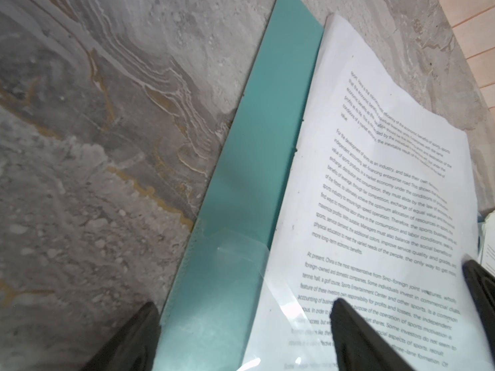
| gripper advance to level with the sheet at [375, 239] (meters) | 0.083 |
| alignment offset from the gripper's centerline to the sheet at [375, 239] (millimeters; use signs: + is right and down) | 110, 32 |
